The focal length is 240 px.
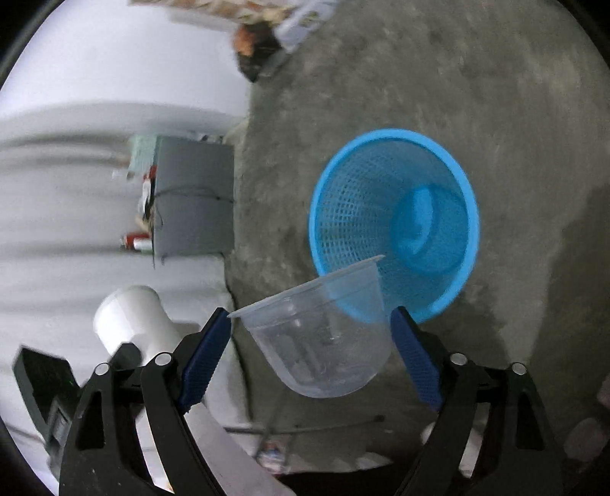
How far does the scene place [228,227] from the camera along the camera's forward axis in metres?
1.08

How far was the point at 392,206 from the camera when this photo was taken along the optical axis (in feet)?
1.31

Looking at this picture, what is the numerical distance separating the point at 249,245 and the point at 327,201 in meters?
0.75

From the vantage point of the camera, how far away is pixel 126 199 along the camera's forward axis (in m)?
0.97

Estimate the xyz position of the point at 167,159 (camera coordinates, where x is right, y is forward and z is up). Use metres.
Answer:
(-0.663, 0.862, 0.436)

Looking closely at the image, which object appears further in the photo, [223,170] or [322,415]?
[223,170]

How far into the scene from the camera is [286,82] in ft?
2.47

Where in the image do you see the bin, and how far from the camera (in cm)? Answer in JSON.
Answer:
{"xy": [393, 225], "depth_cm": 40.7}

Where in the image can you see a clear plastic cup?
(320, 343)

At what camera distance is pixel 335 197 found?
1.110ft

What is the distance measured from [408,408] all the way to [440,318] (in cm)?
25.6

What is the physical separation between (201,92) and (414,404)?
1.41 meters

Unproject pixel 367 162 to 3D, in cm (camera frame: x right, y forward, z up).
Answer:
(8.3, 32.4, 13.8)

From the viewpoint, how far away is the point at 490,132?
29.3cm

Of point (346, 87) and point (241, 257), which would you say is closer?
point (346, 87)

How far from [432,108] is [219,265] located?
118.5 centimetres

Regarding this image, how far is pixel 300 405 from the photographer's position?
28.57 inches

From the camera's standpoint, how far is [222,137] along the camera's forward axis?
107.5cm

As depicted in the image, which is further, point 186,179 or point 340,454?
point 186,179
